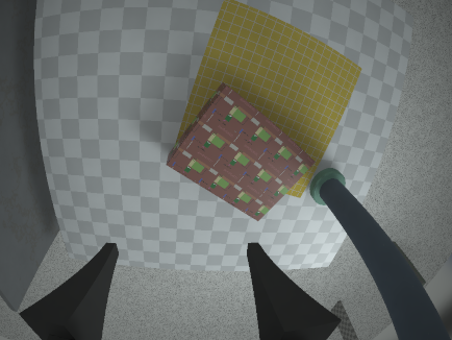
**Relative to where the hand is now, is the box at pixel (239,154) left or right?**
Right, I think.

**What's the spacing between the jaw tips and the surface at (285,62)?**
38.8 cm in a straight line.

**distance left right from fingers to the surface at (141,205)?**
From here, 11.6 cm to the left.

**What distance along the pointing axis separates the jaws from the box at pixel (239,154)?**
28.5 cm ahead.

**Could you tell me how far to the left or right the surface at (314,115) is from the fingers?**
24.0 cm to the right, approximately.

